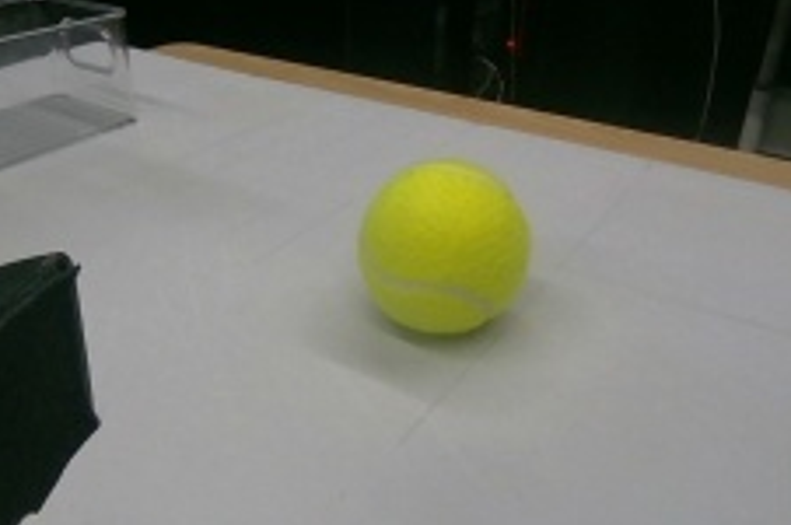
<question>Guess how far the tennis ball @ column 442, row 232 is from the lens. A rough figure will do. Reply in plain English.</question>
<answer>In this image, the depth of the tennis ball @ column 442, row 232 is roughly 26 cm.</answer>
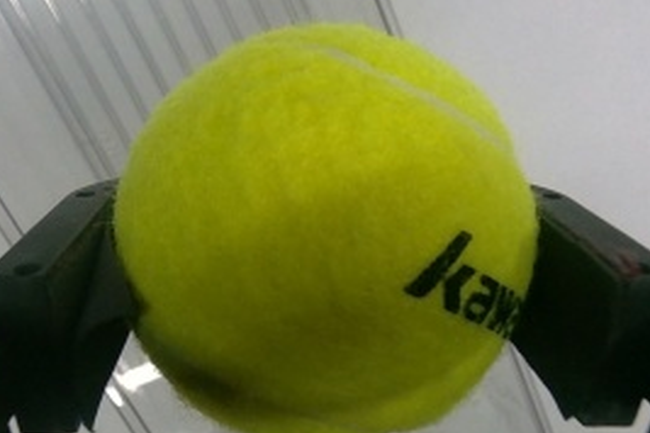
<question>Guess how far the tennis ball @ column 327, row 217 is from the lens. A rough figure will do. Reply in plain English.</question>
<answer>In this image, the depth of the tennis ball @ column 327, row 217 is roughly 5 cm.</answer>
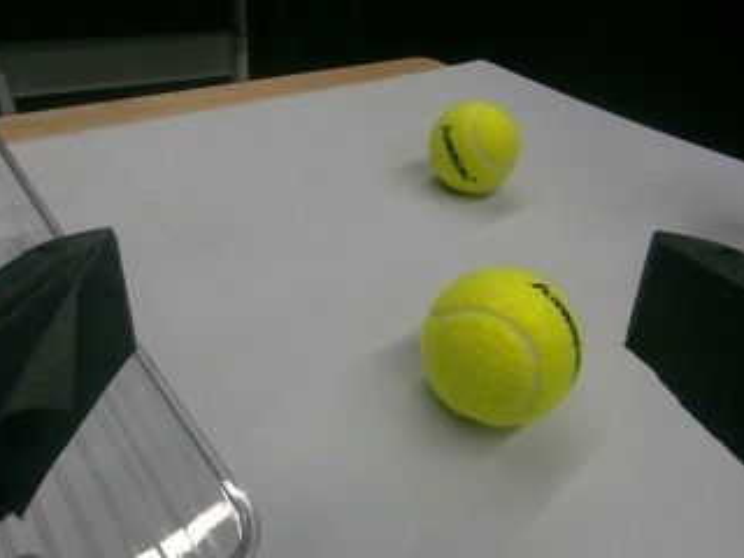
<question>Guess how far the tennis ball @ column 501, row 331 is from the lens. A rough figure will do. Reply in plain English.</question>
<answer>In this image, the depth of the tennis ball @ column 501, row 331 is roughly 19 cm.</answer>
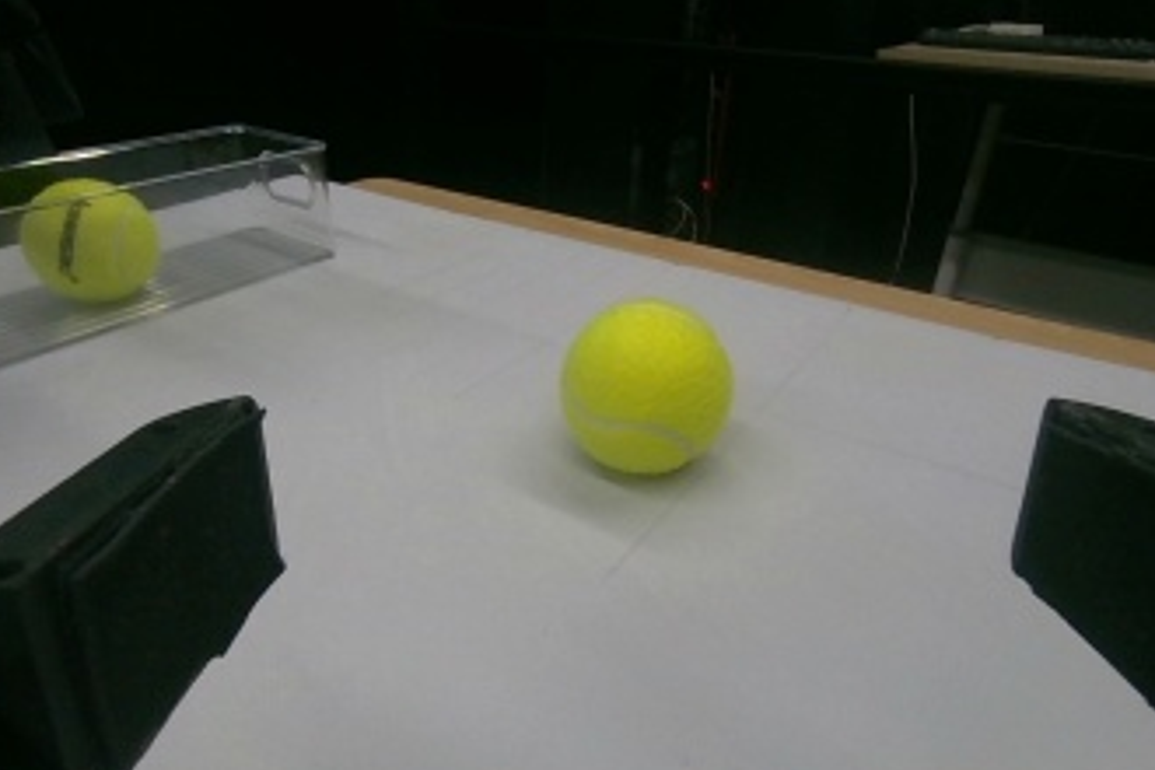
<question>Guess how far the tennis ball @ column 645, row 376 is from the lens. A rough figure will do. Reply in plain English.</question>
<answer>In this image, the depth of the tennis ball @ column 645, row 376 is roughly 26 cm.</answer>
